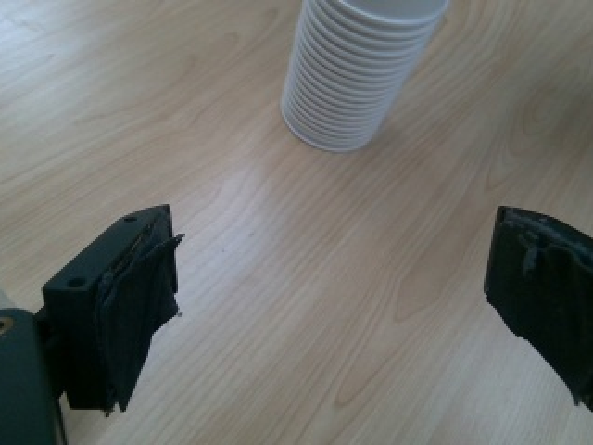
Prompt: Are the camera and point <165, 351> separated by more than 48 cm? Answer yes or no.
Response: no

Prompt: How far is point <104, 403> located from point <310, 330>, in centimetres? Round it.
Response: 16 cm

Prompt: Based on this photo, what's the distance between point <37, 201> and point <325, 227>, in centimetres? Round it.
Response: 16 cm

Prompt: From the camera's point of view, which is nearer: point <282, 299> or point <104, 403>?
Response: point <104, 403>

Prompt: camera to point <25, 241> distance pls
(in centimetres) Round it.
Response: 21 cm

Prompt: Not the pixel distance, the real one: how far is point <282, 299> from point <165, 351>, in centimetres? Round it.
Response: 7 cm

Prompt: What's the depth to point <37, 201>, in centimetres? Round it.
Response: 22 cm

Prompt: Depth reading at point <310, 330>, in centimetres? Round it.
Response: 22 cm

